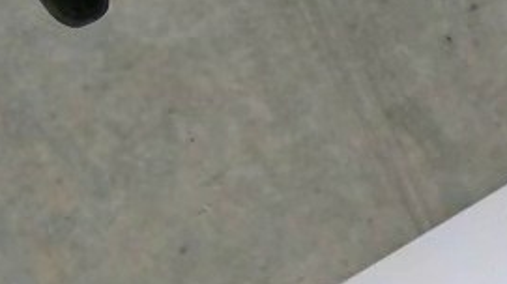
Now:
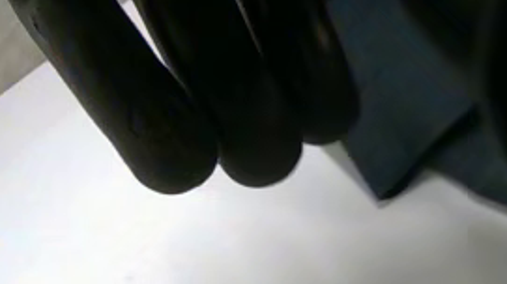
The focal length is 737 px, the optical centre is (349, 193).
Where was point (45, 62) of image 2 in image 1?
out of view
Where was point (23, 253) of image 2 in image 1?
out of view
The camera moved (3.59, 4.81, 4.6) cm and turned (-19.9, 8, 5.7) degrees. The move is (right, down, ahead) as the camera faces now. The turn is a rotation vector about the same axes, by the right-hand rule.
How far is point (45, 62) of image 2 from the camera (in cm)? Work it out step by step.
In image 1: out of view, so can't triangulate
Depth by eye: about 60.2 cm
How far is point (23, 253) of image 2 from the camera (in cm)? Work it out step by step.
In image 1: out of view, so can't triangulate
Depth by eye: about 35.6 cm
